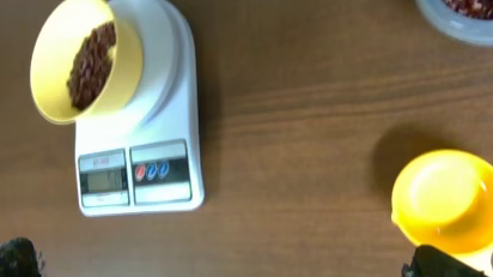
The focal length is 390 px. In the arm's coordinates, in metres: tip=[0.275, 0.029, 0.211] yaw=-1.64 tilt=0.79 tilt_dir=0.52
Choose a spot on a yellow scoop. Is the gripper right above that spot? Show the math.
Yellow scoop: at (451, 192)
Spot straight below the gripper: (372, 221)
Offset right in the image ≈ 0.052 m
Offset up in the image ≈ 0.021 m
Image right, in the arm's axes = (cos(yaw), sin(yaw)) = (cos(-1.64), sin(-1.64)) = (-0.069, -0.998)
Image up, in the arm's axes = (-sin(yaw), cos(yaw)) = (0.998, -0.069)
Move = offset right * image right + offset up * image up = 0.052 * (-0.069, -0.998) + 0.021 * (0.998, -0.069) = (0.017, -0.053) m
New position = tip + move = (0.275, 0.029) + (0.017, -0.053) = (0.292, -0.024) m
Length of the move = sqrt(0.017^2 + (-0.053)^2) = 0.056 m
Lined up (within 0.02 m)? 0.056 >= 0.02, so no
